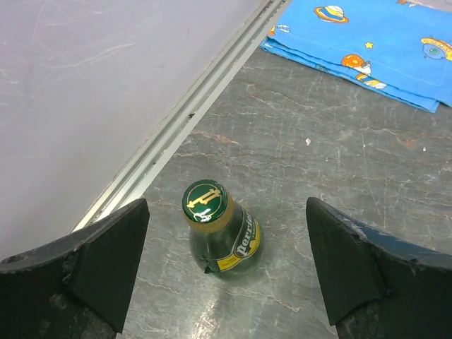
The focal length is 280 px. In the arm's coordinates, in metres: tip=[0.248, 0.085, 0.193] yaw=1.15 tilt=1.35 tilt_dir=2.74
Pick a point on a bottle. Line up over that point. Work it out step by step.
Bottle: at (227, 236)
Going straight down, the gripper lands at: (225, 204)
Gap right in the image ≈ -0.004 m
Gap up in the image ≈ -0.006 m
Image right, in the arm's axes = (cos(yaw), sin(yaw)) = (cos(1.15), sin(1.15)) = (0.408, 0.913)
Image up, in the arm's axes = (-sin(yaw), cos(yaw)) = (-0.913, 0.408)
Move = gap right × image right + gap up × image up = -0.004 × (0.408, 0.913) + (-0.006) × (-0.913, 0.408) = (0.004, -0.006) m
Goal = tip + move = (0.248, 0.085) + (0.004, -0.006) = (0.252, 0.079) m
Distance to move = √(0.004² + (-0.006)²) = 0.007 m
Lined up before the move (within 0.02 m)? 0.007 < 0.02, so yes
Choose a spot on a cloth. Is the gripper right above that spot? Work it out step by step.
Cloth: at (390, 46)
Going straight down, the gripper lands at: (225, 204)
Gap right in the image ≈ 0.233 m
Gap up in the image ≈ 0.299 m
Image right, in the arm's axes = (cos(yaw), sin(yaw)) = (cos(1.15), sin(1.15)) = (0.408, 0.913)
Image up, in the arm's axes = (-sin(yaw), cos(yaw)) = (-0.913, 0.408)
Move = gap right × image right + gap up × image up = 0.233 × (0.408, 0.913) + 0.299 × (-0.913, 0.408) = (-0.178, 0.335) m
Goal = tip + move = (0.248, 0.085) + (-0.178, 0.335) = (0.070, 0.420) m
Distance to move = √((-0.178)² + 0.335²) = 0.379 m
Lined up (within 0.02 m)? 0.379 ≥ 0.02, so no
